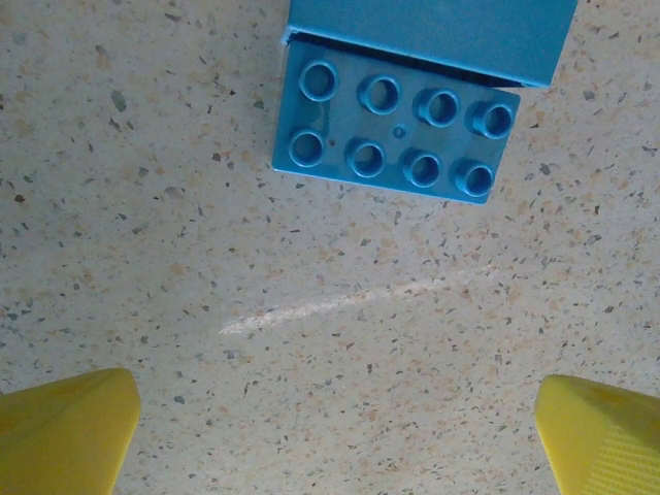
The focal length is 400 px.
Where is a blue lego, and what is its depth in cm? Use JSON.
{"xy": [393, 105], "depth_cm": 9.8}
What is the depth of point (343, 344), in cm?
15.2
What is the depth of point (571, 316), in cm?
16.5
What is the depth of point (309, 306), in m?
0.143
